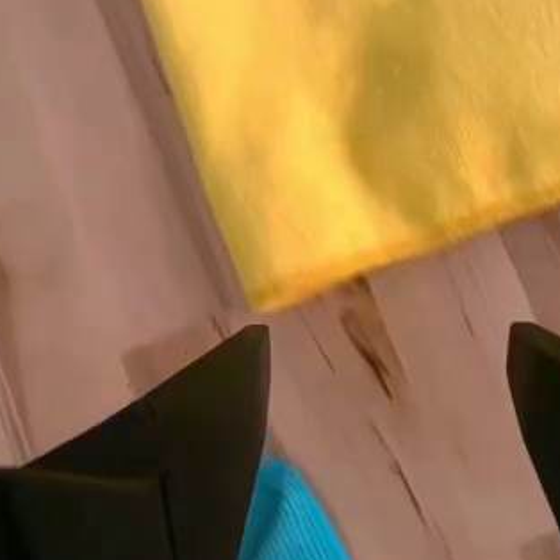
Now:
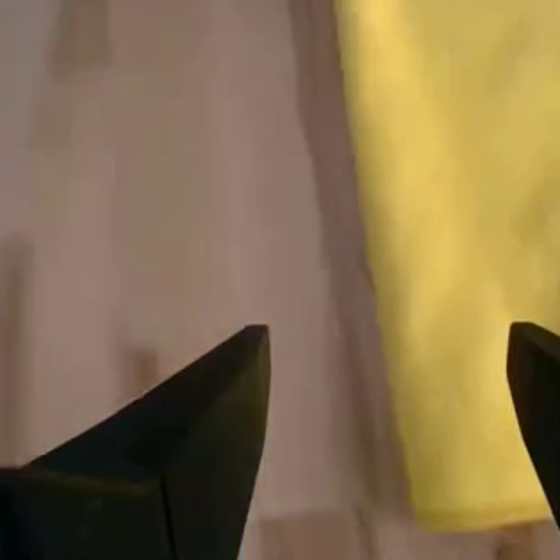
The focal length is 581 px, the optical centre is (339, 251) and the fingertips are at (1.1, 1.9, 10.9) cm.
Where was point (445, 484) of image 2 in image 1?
[259, 262]
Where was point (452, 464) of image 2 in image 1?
[263, 242]
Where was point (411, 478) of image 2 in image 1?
[237, 270]
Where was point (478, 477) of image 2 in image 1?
[288, 245]
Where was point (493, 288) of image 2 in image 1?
[288, 69]
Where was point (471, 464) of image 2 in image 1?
[280, 236]
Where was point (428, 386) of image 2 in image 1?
[230, 172]
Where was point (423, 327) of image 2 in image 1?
[221, 121]
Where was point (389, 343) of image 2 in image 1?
[194, 149]
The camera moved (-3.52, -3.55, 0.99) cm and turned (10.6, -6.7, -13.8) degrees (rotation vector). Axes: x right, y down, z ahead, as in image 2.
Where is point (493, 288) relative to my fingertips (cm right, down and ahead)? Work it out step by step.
In image 1: (288, 69)
Lens distortion: small
Corrected for the turn = (288, 69) rotated by (-10.6, 6.7, 13.8) degrees = (387, 182)
Shift in x = 387 − 493 = -106 px
Pixels from centre = 387 − 339 = 48 px
Depth = (focal length × move right − pixels from centre × move ahead) / shift = (581 × (-3.52) − 48 × 0.99) / (-106) = (-2045.12 − 47.52) / (-106) = -2092.64 / (-106) = 19.7 cm
Right of the camera = (x − centre x) × depth / focal length = (493 − 339) × 19.7 / 581 = 5.2 cm
Down from the camera = (y − centre y) × depth / focal length = (288 − 251) × 19.7 / 581 = 1.3 cm
From the fingertips = (right, down, depth) − fingertips = (5.2, 1.3, 19.7) − (1.1, 1.9, 10.9) = (4.1, -0.6, 8.8) cm
Would closing now pinch that exact spot? no
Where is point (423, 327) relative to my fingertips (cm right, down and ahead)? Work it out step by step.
In image 1: (221, 121)
Lens distortion: small
Corrected for the turn = (221, 121) rotated by (-10.6, 6.7, 13.8) degrees = (312, 215)
Shift in y = 215 − 327 = -112 px
Pixels from centre = 215 − 251 = -36 px
Depth = (focal length × move down − pixels from centre × move ahead) / shift = (581 × (-3.55) − (-36) × 0.99) / (-112) = (-2062.55 − (-35.64)) / (-112) = -2026.91 / (-112) = 18.1 cm
Right of the camera = (x − centre x) × depth / focal length = (423 − 339) × 18.1 / 581 = 2.6 cm
Down from the camera = (y − centre y) × depth / focal length = (327 − 251) × 18.1 / 581 = 2.4 cm
From the fingertips = (right, down, depth) − fingertips = (2.6, 2.4, 18.1) − (1.1, 1.9, 10.9) = (1.5, 0.5, 7.2) cm
Would closing now pinch that exact spot? no
